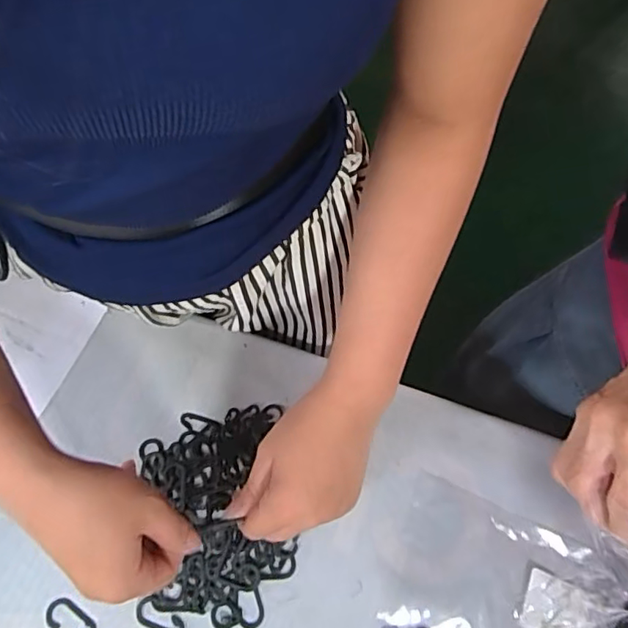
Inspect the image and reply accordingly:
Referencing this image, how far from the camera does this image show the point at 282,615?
41.3cm

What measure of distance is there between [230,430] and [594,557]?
0.29 metres

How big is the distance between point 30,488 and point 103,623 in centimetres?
17.5

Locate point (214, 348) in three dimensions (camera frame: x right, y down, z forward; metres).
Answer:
(-0.086, 0.029, 0.484)

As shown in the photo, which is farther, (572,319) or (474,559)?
(572,319)

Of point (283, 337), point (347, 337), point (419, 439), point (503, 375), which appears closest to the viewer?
point (347, 337)

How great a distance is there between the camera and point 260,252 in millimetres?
338

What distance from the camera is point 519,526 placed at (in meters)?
0.43

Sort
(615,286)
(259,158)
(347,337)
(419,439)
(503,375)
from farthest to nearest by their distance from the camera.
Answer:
(503,375)
(419,439)
(615,286)
(347,337)
(259,158)

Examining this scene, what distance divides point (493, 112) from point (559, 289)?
0.27 m

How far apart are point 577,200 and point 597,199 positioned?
58 mm

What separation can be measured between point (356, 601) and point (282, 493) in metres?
0.13

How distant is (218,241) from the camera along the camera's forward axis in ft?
1.04

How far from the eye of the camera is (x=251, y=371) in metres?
0.48

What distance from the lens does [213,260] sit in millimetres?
325

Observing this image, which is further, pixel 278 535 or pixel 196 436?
pixel 196 436

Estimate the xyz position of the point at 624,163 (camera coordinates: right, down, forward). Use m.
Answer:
(0.953, -0.463, 1.647)

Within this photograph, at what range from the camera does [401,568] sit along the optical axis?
424 mm

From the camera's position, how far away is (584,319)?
18.78 inches

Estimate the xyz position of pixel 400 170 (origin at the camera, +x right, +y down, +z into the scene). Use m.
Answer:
(0.050, -0.083, 0.312)

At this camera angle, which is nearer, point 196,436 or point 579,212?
point 196,436

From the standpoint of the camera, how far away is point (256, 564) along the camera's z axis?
16.59 inches

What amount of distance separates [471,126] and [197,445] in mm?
315
